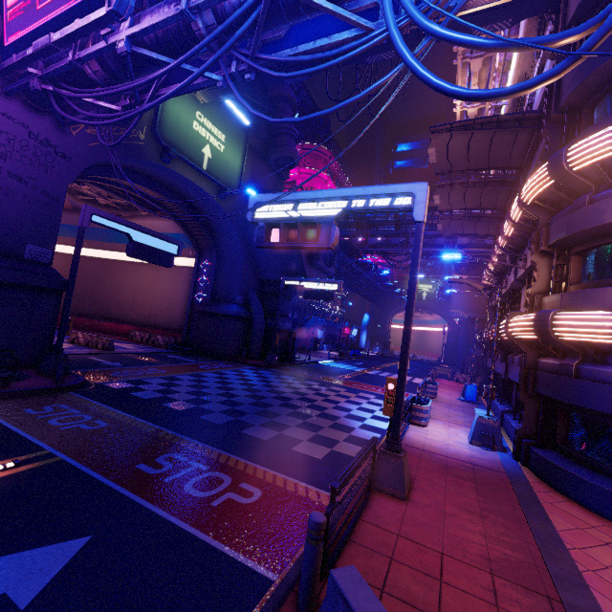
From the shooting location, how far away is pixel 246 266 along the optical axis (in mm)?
26672

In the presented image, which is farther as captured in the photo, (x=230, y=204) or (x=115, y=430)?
(x=230, y=204)

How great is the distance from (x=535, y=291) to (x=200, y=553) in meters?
11.7

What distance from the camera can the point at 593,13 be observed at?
985cm

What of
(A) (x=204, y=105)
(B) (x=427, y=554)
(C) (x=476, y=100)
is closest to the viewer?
(B) (x=427, y=554)

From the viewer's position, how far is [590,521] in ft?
22.1

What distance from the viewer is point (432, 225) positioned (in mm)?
35406

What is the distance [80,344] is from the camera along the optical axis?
2234cm

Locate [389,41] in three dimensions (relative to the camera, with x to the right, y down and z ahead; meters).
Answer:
(3.51, -11.08, 12.82)

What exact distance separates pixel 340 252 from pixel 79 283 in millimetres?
27864

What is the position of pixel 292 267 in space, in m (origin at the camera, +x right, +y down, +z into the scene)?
(-1.19, -3.32, 26.25)

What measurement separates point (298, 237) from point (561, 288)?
27.9 feet

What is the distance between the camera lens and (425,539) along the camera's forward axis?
5.31m

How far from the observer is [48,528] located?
182 inches

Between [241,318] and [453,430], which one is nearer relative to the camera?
[453,430]

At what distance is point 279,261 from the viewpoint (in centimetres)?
2642

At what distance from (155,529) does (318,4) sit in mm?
10871

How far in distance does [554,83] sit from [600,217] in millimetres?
6211

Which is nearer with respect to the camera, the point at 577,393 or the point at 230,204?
the point at 577,393

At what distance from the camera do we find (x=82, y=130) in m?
14.6

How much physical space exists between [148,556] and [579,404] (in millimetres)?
9901

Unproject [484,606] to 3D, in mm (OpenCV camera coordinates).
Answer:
(2381, 4016, 4086)

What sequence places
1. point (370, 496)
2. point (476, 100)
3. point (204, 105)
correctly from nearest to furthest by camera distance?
point (476, 100), point (370, 496), point (204, 105)
